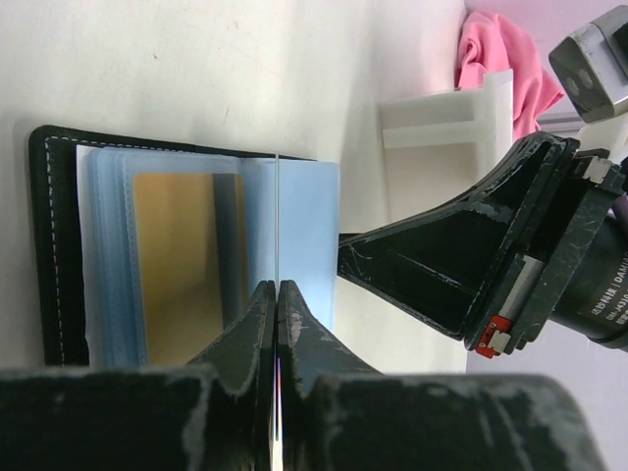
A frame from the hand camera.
Q1. Give me the range from the camera to point (127, 190). No need to be exact.
A1. About 118 millimetres.

Q2. Going by depth from the camera, is point (256, 63) the nearer one relative to point (23, 163)? (yes/no)
A2. No.

Q3. Point (175, 200) is how far from the camera? No need to be exact.
A3. About 135 millimetres.

Q4. Point (92, 261) or point (531, 22): which one is farther away from the camera?
A4. Point (531, 22).

Q5. I need the actual distance from point (127, 190) to point (92, 261), not the on-screen one. No need to be exact.
A5. About 22 millimetres.

Q6. Give me the range from the camera to point (188, 111). No need to be exact.
A6. About 154 millimetres.

Q7. Point (531, 22) and point (256, 63): distance? No need to be exact.
A7. About 537 millimetres.

